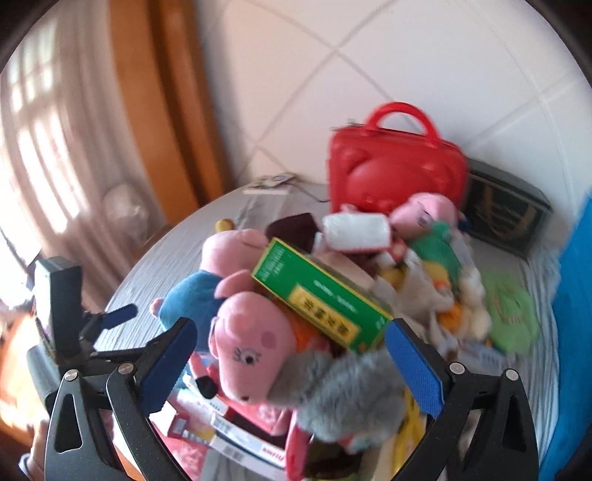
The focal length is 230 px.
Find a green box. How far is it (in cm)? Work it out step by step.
Position in the image: (352, 318)
Edge pixels: (307, 319), (337, 274)
Size in pixels = √((337 − 307)² + (319 − 274)²) = 54 px
True size ≈ 5.5 cm
Distance from the camera = focal length × true size / size in pixels = 230 × 5.5 / 54 = 23.4 cm
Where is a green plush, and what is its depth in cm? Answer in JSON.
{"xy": [432, 246], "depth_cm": 29.1}
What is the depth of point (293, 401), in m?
0.171
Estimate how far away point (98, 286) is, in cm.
109.7
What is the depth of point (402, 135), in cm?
36.2
